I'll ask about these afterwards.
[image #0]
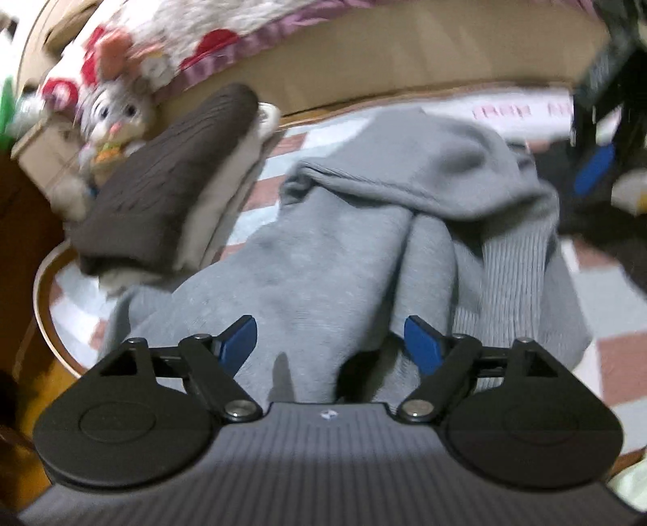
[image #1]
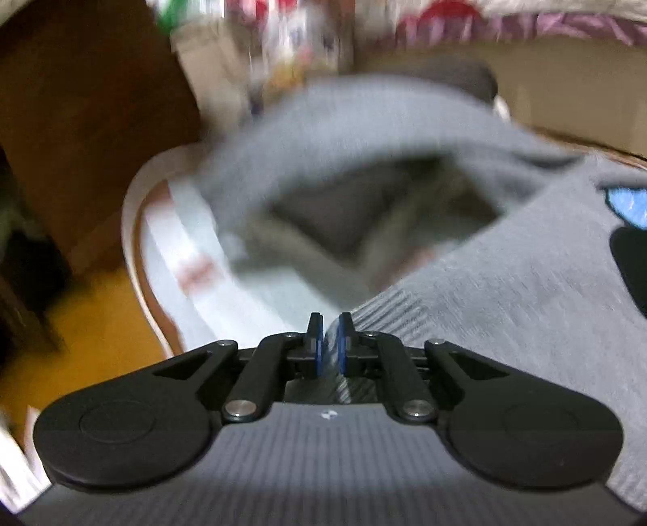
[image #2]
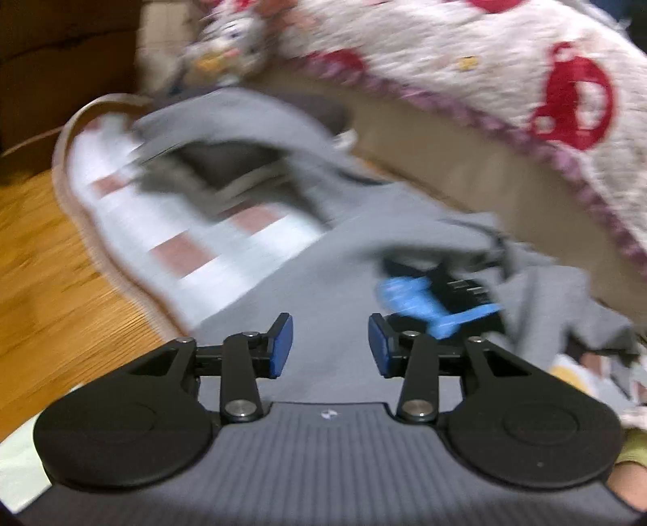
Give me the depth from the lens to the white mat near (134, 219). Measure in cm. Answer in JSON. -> {"value_cm": 37.2}
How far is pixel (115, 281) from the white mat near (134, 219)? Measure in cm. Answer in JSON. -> {"value_cm": 12.1}
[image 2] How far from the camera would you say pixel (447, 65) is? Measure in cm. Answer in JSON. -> {"value_cm": 49.6}
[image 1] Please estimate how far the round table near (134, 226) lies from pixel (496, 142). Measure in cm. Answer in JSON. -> {"value_cm": 48.5}
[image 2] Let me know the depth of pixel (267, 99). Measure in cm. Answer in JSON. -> {"value_cm": 43.9}
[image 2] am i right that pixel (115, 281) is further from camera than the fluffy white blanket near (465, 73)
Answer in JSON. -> {"value": false}
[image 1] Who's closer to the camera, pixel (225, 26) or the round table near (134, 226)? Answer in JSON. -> {"value": "round table near (134, 226)"}
